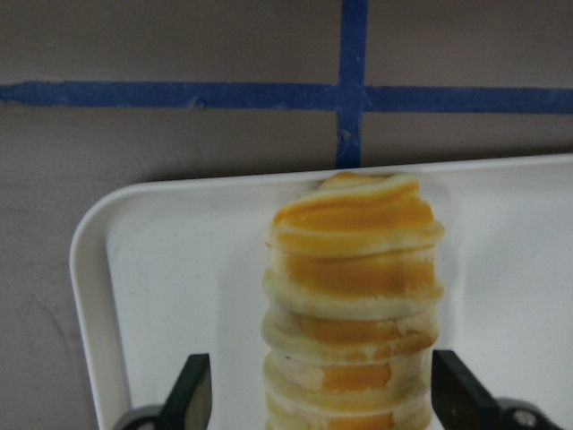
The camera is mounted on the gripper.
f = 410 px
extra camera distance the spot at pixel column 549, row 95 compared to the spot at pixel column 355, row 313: 2.7 centimetres.
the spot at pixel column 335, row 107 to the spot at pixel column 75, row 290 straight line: 12.8 centimetres.
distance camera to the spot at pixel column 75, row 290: 16.6 centimetres.
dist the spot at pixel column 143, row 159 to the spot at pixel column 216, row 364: 9.6 centimetres.
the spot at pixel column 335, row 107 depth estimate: 16.5 centimetres.
